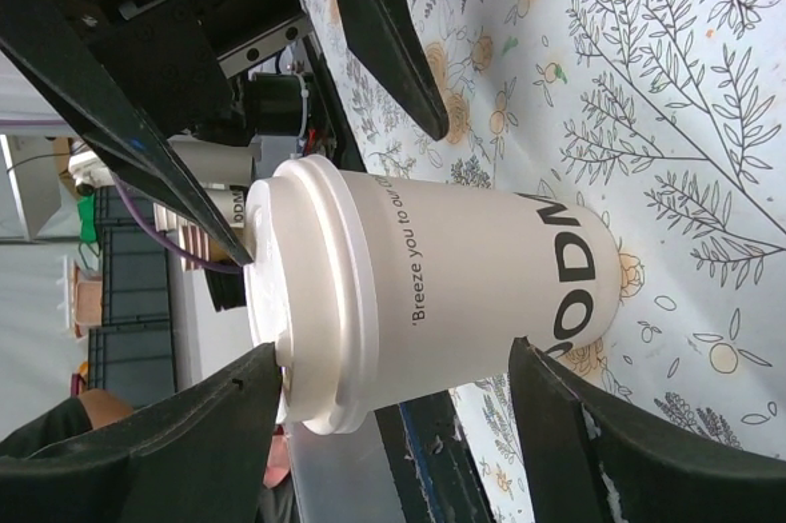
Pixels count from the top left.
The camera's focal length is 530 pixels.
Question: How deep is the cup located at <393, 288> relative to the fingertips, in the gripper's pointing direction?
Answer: 0.010 m

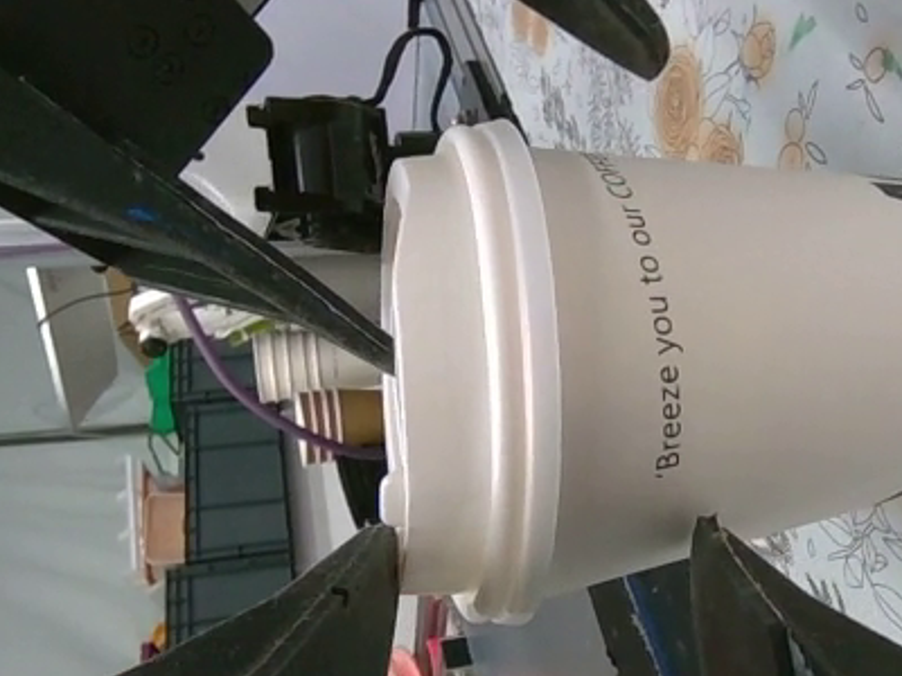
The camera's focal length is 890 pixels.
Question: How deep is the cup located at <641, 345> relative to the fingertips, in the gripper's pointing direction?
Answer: 0.014 m

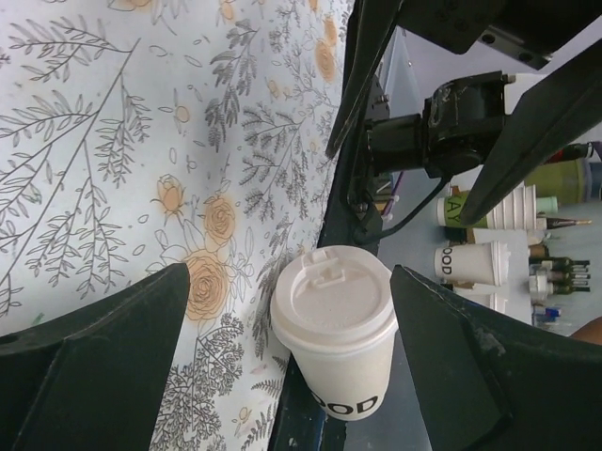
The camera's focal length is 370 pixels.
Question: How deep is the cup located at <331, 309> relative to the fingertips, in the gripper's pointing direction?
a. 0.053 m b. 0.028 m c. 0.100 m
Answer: b.

